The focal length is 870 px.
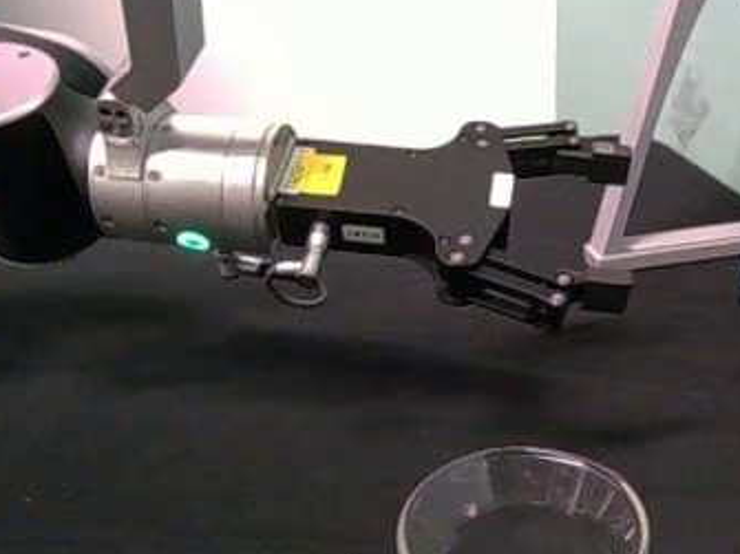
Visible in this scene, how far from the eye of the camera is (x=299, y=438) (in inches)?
16.85

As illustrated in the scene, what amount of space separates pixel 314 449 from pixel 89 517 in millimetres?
101

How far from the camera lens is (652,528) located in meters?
0.347

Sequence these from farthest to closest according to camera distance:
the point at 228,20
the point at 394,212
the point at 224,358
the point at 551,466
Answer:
the point at 228,20 → the point at 224,358 → the point at 394,212 → the point at 551,466

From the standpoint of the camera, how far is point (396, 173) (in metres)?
0.368

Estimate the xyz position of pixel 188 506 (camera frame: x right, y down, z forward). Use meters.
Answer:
(-0.078, 0.101, 0.391)

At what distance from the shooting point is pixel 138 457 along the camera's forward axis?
1.398ft

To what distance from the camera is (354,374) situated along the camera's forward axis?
1.559 feet

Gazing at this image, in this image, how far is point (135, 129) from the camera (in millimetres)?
360

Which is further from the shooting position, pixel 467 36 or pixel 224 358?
pixel 467 36

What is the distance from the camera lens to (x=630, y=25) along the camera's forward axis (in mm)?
833

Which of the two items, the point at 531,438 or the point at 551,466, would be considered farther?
the point at 531,438

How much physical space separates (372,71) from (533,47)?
0.197 meters

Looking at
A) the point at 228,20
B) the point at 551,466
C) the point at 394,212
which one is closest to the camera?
the point at 551,466

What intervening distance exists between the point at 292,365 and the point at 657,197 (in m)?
0.349

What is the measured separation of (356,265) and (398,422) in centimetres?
18.7

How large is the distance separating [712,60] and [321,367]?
1.441 feet

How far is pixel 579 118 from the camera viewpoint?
1005mm

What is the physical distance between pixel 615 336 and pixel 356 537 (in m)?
0.207

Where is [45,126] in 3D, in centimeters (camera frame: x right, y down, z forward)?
(-12.7, -5.9, 36.9)

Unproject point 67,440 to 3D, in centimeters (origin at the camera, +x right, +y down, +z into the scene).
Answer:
(-14.5, 8.0, 44.5)

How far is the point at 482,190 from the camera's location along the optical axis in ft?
1.177

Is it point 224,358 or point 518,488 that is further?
point 224,358
